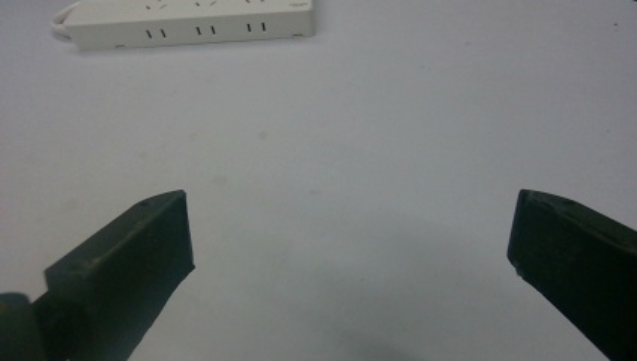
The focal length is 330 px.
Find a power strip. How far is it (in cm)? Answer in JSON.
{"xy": [107, 24], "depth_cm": 27.5}
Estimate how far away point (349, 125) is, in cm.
21.9
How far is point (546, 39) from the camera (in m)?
0.264
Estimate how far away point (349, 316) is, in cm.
14.8
